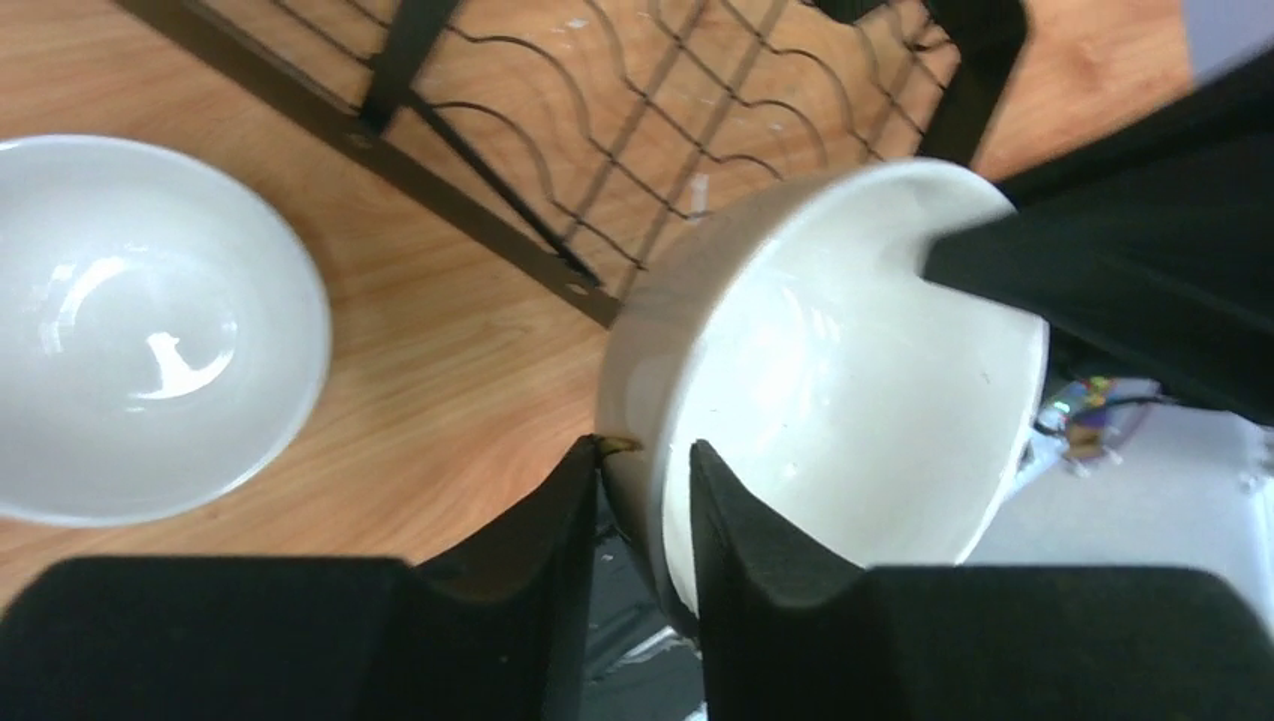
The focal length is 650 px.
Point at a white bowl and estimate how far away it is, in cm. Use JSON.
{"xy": [166, 323], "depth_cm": 23.6}
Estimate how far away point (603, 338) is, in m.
0.33
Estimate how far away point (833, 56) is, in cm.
38.8
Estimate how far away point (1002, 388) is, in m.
0.17
